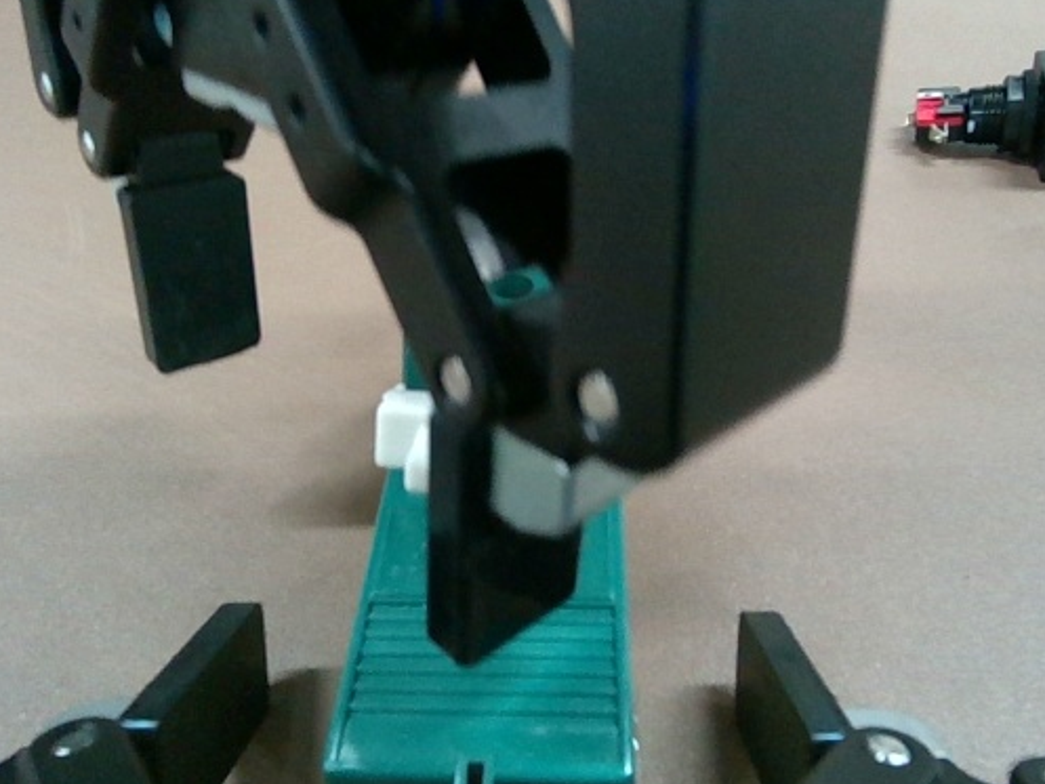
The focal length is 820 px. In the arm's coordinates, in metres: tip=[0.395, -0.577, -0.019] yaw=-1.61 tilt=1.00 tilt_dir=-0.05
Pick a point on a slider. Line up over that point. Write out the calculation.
Slider: at (404, 434)
Where the gripper would land: (504, 657)
Gap right in the picture: about -0.013 m
Gap up in the picture: about 0.001 m
Picture right, in the arm's axes = (cos(yaw), sin(yaw)) = (cos(-1.61), sin(-1.61)) = (-0.039, -0.999)
Picture up, in the arm's axes = (-sin(yaw), cos(yaw)) = (0.999, -0.039)
Move = gap right * picture right + gap up * picture up = -0.013 * (-0.039, -0.999) + 0.001 * (0.999, -0.039) = (0.002, 0.013) m
Goal = tip + move = (0.395, -0.577) + (0.002, 0.013) = (0.397, -0.564) m
Distance to move = sqrt(0.002^2 + 0.013^2) = 0.013 m
Lined up before moving (within 0.02 m)? 0.013 < 0.02, so yes
